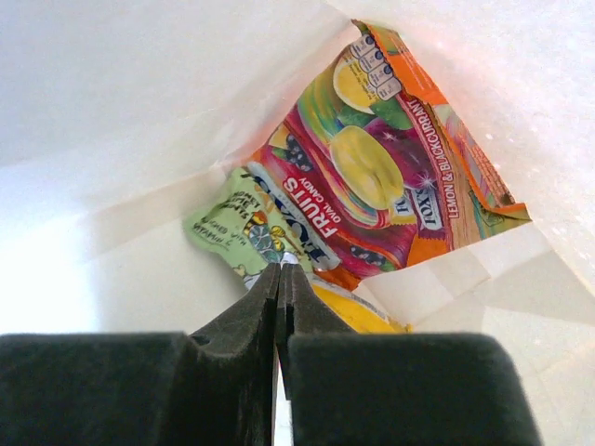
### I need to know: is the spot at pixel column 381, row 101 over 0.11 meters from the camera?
Yes

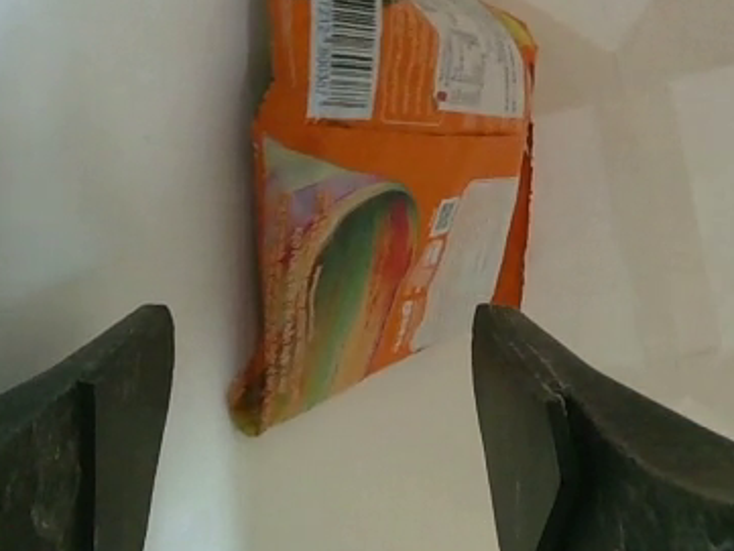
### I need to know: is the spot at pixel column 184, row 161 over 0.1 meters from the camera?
Yes

